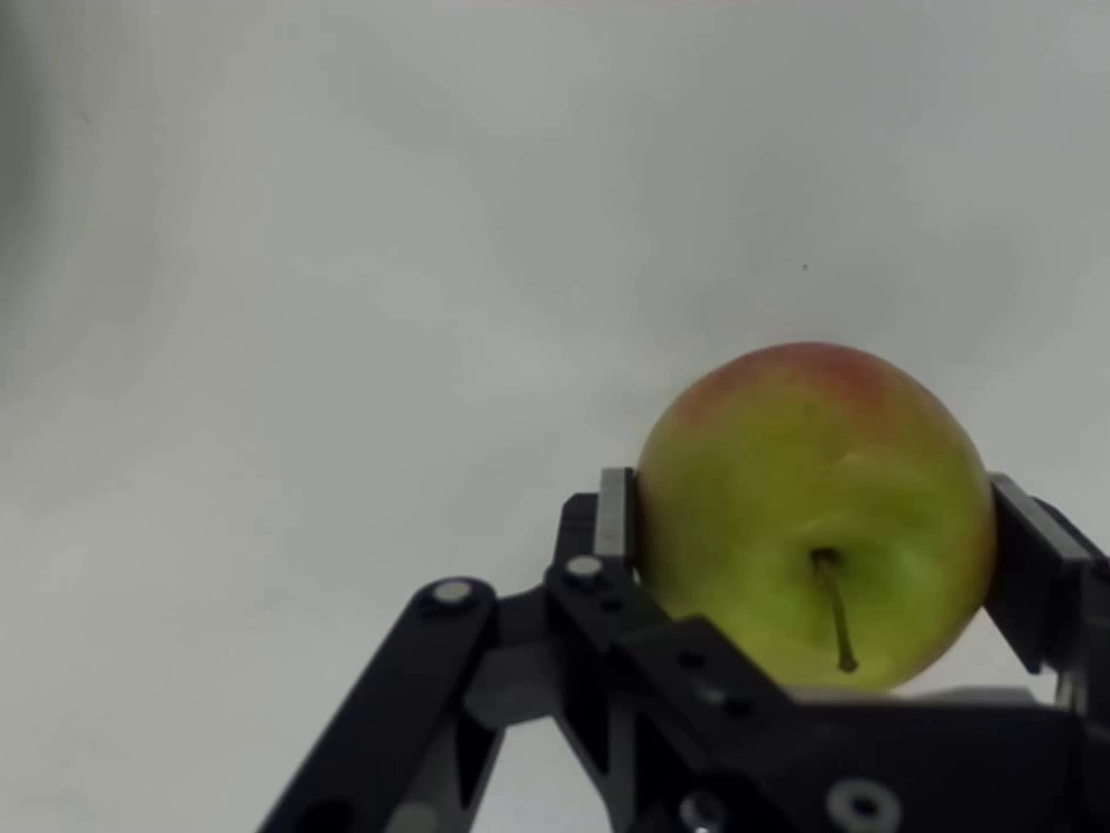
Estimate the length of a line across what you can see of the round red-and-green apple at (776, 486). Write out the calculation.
Physical span ≈ 6.7 cm
Edges: (662, 415), (975, 611)
Apparent span = √((975 − 662)² + (611 − 415)²) = 369 px
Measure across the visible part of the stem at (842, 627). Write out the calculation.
Physical span ≈ 2.1 cm
Edges: (823, 549), (853, 671)
Apparent span = √((853 − 823)² + (671 − 549)²) = 126 px
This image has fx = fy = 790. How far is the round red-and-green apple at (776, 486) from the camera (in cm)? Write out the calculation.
Depth = focal length × physical span / apparent span = 790 × 6.7 / 369 = 14.3 cm
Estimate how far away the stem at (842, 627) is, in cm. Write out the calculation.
Depth = focal length × physical span / apparent span = 790 × 2.1 / 126 = 13.2 cm
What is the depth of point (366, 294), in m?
0.191
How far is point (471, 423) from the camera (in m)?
0.200
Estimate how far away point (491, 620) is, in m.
0.114
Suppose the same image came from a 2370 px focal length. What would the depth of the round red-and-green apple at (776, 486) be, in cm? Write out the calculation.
Depth = focal length × physical span / apparent span = 2370 × 6.7 / 369 = 43.0 cm
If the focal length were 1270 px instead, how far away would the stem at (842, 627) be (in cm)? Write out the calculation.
Depth = focal length × physical span / apparent span = 1270 × 2.1 / 126 = 21.2 cm
